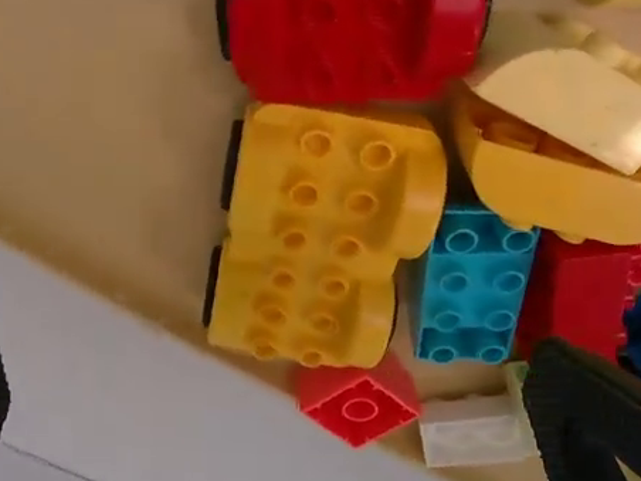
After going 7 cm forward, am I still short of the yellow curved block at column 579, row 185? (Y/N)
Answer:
N
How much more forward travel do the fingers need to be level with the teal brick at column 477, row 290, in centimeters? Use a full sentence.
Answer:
Projected onto the approach axis, the distance from the fingertips to the teal brick at column 477, row 290 comes to 6.9 cm.
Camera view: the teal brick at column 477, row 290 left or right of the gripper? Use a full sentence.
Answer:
The side of the gripper that the teal brick at column 477, row 290 is on is the right.
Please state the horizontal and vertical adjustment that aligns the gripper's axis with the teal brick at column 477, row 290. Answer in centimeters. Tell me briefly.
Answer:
The gripper should go 6.6 cm right and 3.8 cm down.
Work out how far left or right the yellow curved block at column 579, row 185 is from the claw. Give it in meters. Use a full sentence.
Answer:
With respect to the gripper tips, the lateral displacement of the yellow curved block at column 579, row 185 is 0.081 m right.
